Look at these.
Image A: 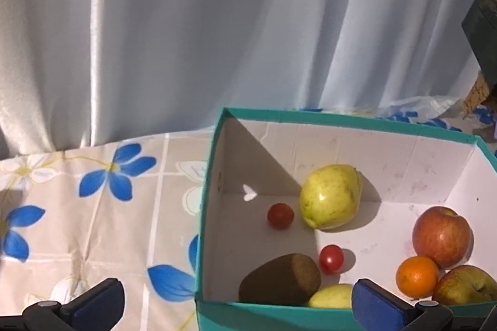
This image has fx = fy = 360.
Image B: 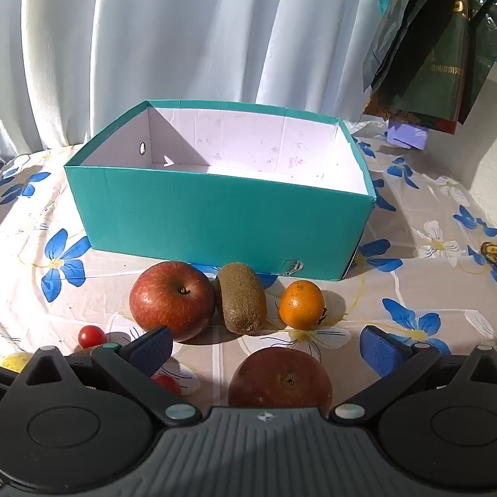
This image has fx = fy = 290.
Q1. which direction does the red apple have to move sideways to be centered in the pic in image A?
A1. left

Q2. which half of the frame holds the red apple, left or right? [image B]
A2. left

